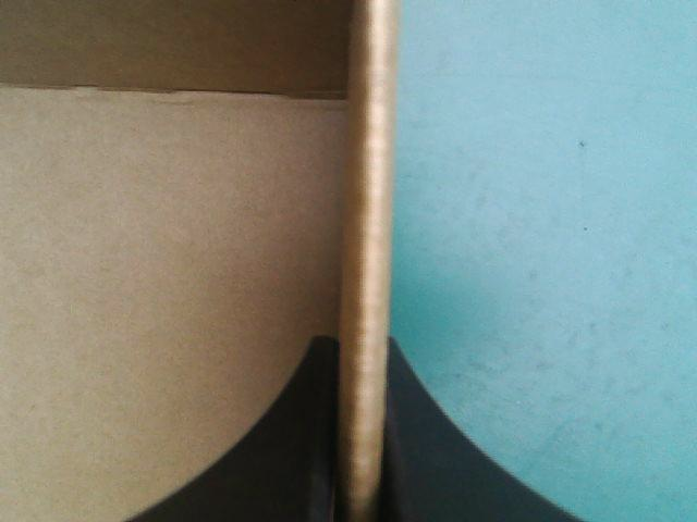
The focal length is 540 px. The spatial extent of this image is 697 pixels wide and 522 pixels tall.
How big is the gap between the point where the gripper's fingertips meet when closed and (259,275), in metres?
0.050

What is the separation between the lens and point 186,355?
0.162 m

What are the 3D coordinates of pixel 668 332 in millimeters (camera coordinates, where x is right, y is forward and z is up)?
(94, 159, -28)

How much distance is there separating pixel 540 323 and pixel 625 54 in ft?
0.261

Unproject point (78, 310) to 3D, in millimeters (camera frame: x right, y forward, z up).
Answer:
(-79, 160, -22)

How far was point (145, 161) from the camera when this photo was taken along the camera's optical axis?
15.3cm

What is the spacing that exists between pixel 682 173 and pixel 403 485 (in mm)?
133

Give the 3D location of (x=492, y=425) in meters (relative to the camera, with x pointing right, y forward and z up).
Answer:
(0.044, 0.164, -0.058)

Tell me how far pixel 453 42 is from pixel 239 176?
0.071 meters

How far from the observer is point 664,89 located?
15.1 centimetres

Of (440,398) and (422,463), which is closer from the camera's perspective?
(422,463)

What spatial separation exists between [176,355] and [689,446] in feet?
0.513

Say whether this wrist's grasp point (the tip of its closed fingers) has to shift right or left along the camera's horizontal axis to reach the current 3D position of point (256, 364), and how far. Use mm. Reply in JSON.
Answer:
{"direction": "left", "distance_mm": 29}

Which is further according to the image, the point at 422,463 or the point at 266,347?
the point at 266,347

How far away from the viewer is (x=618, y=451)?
16.4 centimetres

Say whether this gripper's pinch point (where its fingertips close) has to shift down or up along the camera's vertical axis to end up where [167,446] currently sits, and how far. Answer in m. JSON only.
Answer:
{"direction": "down", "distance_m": 0.032}

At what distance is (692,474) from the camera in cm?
16.4

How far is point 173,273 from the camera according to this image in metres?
0.158

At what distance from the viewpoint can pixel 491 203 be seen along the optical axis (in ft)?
0.514

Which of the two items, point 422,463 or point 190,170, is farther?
point 190,170

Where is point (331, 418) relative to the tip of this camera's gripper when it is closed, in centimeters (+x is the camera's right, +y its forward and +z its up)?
(-0.4, -3.5, 0.3)

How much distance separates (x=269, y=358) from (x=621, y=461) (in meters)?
0.111

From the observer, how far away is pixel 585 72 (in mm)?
152

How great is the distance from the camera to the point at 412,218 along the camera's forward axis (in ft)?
0.518

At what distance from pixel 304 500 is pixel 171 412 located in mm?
115
